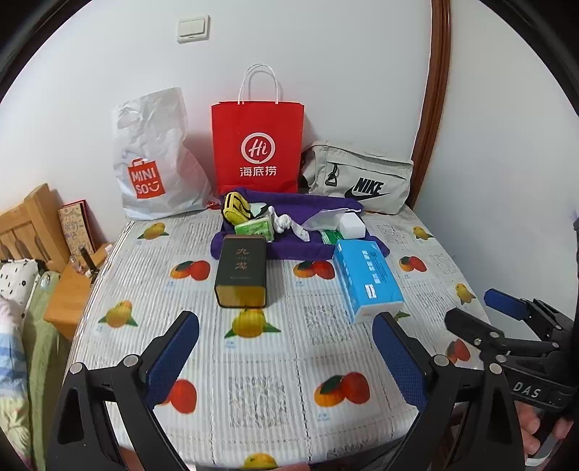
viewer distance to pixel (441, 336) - 32.8 centimeters
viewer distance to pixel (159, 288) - 36.9 centimeters
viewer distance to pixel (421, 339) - 32.5 centimeters
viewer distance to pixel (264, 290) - 33.1 centimeters
